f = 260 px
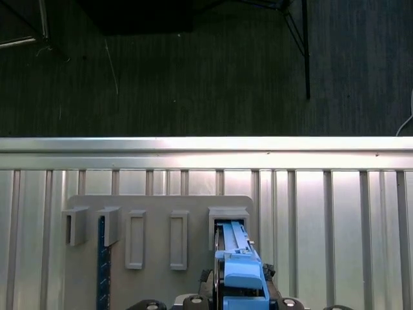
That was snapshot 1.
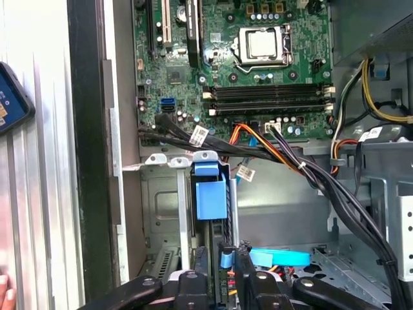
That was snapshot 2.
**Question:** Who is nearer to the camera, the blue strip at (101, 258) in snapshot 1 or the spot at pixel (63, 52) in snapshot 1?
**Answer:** The blue strip at (101, 258) in snapshot 1

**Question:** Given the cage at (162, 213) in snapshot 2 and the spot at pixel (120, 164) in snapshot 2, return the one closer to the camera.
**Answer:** The spot at pixel (120, 164) in snapshot 2

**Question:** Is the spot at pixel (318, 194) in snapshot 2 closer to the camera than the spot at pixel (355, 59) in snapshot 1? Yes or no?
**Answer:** Yes

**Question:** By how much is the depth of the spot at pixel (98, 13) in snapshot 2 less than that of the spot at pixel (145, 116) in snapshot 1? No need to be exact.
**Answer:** 915 millimeters

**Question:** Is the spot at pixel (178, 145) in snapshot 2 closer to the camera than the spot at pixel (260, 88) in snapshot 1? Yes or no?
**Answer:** Yes

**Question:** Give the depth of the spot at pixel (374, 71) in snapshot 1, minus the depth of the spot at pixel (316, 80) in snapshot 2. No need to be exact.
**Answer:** 757 millimeters

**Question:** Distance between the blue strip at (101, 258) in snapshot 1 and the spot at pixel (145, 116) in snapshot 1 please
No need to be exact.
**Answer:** Around 879 millimeters

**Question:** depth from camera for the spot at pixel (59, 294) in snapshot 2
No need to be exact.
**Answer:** Around 335 millimeters

